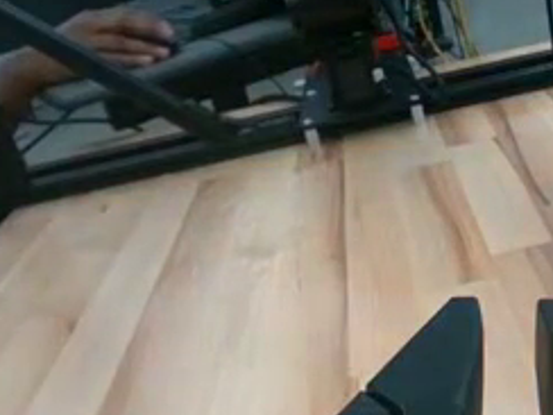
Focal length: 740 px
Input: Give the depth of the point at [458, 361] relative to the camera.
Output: 79 millimeters.
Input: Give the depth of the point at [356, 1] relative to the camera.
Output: 679 millimeters.
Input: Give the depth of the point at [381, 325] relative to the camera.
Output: 414 millimeters.
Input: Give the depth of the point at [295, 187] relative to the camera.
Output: 652 millimeters.
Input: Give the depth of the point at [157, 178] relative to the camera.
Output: 785 millimeters.
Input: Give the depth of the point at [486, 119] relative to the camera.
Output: 680 millimeters.
